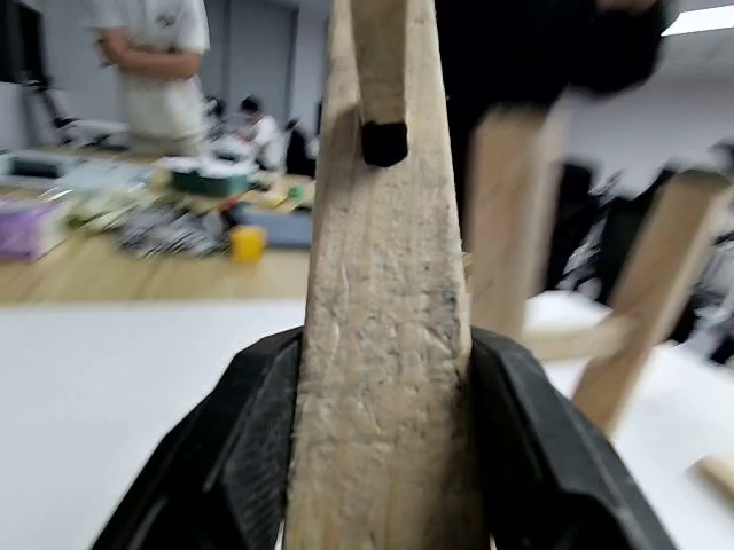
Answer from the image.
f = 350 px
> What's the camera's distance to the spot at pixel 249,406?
6.1 cm
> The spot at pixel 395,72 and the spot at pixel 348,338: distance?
6.0 cm
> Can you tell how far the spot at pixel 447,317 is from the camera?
8.2 cm
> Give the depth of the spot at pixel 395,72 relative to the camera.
7.7 cm
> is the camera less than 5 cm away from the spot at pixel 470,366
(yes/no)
no
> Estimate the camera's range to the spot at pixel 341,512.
7.0 cm
